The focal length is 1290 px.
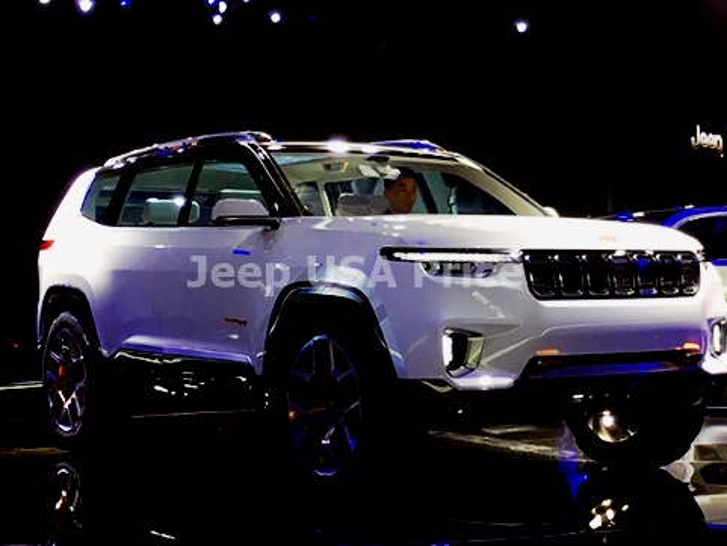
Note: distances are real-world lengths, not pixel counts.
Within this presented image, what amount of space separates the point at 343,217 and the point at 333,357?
2.44ft

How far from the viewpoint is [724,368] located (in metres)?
6.85

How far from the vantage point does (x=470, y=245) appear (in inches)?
236

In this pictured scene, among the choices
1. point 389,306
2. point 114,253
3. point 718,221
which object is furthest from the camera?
point 718,221

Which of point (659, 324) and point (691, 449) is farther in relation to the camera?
point (691, 449)

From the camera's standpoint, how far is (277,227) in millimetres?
6892

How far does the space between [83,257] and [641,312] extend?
4155 millimetres

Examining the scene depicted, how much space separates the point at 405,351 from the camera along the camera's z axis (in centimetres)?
594

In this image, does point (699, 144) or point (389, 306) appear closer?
point (389, 306)

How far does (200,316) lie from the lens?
7.45 m

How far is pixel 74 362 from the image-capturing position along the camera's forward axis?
9.03 meters

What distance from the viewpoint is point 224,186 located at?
8.25 meters

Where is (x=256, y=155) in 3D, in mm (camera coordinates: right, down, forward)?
(-618, -679, 7414)

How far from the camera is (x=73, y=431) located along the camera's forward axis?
348 inches

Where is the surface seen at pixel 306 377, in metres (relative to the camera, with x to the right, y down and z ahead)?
(-0.30, 0.54, 6.65)

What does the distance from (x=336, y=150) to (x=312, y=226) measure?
113 centimetres

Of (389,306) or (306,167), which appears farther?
(306,167)

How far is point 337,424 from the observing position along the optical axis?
21.3 ft

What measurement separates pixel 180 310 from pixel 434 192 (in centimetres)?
188

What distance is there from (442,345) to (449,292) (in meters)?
0.24

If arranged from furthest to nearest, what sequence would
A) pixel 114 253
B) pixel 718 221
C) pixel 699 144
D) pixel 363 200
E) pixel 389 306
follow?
pixel 699 144, pixel 718 221, pixel 114 253, pixel 363 200, pixel 389 306

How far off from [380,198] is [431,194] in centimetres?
126

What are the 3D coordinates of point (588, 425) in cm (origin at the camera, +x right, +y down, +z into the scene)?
(137, 93, 783)
